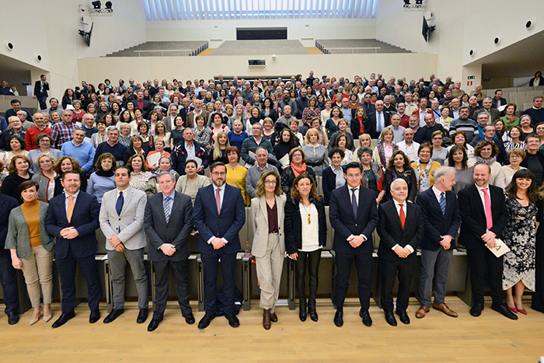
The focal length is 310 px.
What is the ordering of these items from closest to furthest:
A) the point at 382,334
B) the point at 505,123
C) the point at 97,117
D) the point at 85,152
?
the point at 382,334 < the point at 85,152 < the point at 505,123 < the point at 97,117

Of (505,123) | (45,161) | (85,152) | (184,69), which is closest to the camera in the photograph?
(45,161)

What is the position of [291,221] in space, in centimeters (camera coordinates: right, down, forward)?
(17, 35, 277)

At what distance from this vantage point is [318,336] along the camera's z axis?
2602 millimetres

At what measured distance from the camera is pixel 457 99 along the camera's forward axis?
6.02m

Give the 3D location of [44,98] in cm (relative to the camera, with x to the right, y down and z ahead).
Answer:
(-696, -254, 959)

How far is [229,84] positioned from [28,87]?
8102 mm

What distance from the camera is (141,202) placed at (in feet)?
9.32

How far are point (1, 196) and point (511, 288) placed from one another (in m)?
4.89

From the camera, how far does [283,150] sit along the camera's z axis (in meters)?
4.23

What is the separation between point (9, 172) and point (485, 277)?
16.0 ft

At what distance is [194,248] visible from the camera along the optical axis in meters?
3.31

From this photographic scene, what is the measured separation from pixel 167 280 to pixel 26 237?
130cm

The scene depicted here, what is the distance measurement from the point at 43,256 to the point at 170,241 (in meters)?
1.20

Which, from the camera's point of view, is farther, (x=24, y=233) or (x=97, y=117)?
(x=97, y=117)

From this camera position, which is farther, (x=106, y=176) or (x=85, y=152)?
(x=85, y=152)

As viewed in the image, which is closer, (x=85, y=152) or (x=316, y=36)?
(x=85, y=152)

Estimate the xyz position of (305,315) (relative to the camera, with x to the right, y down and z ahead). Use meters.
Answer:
(0.31, 1.22, 2.84)

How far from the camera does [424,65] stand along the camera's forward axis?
13.9 m

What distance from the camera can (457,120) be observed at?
4.91 metres

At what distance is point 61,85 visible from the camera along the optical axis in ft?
40.0

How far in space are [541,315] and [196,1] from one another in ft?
76.4

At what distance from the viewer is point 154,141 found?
4.37 meters
